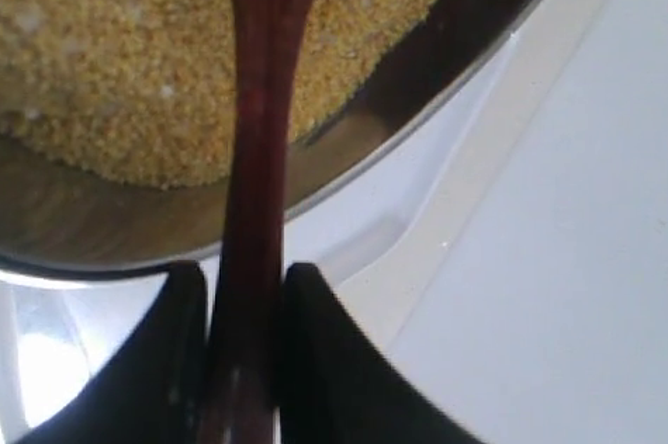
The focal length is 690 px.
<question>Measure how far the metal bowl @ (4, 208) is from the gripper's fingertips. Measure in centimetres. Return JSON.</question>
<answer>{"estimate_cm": 4.7}</answer>
